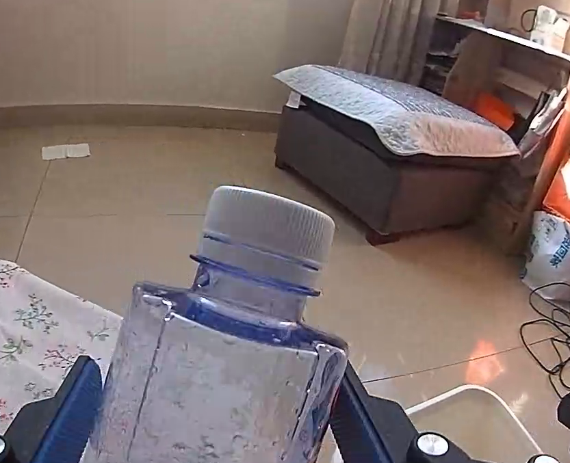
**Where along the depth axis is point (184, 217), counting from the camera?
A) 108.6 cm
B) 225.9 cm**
A) 108.6 cm

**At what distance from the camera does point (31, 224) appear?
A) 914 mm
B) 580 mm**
A) 914 mm

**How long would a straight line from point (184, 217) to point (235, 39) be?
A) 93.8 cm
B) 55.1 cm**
A) 93.8 cm

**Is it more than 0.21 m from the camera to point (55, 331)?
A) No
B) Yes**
B) Yes

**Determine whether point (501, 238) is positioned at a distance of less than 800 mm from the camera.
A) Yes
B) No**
B) No

